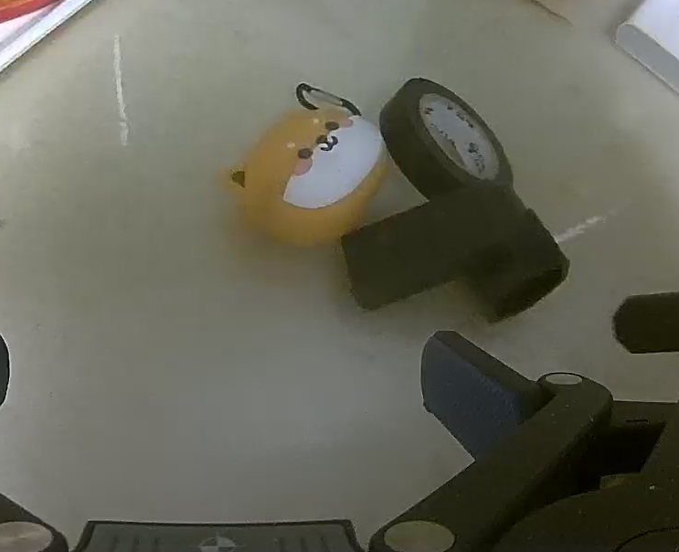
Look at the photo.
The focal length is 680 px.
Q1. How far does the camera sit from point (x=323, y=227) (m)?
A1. ~0.275 m

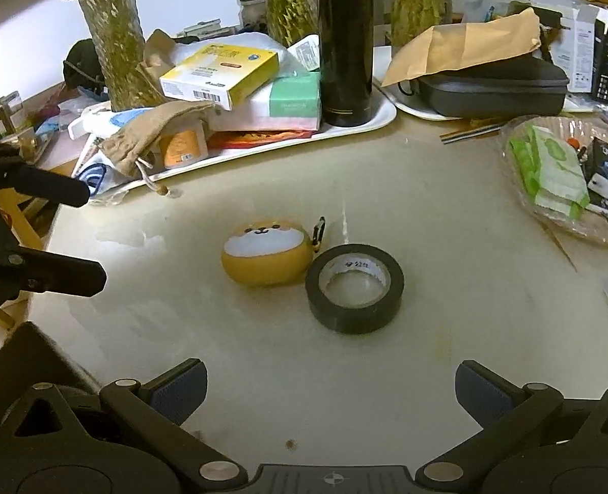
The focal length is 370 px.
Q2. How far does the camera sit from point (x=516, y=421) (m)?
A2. ~0.066 m

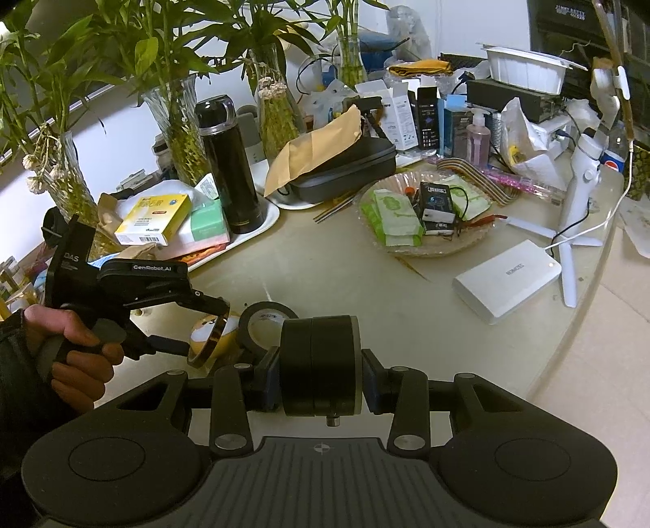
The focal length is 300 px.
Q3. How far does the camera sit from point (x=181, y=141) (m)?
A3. ~0.494 m

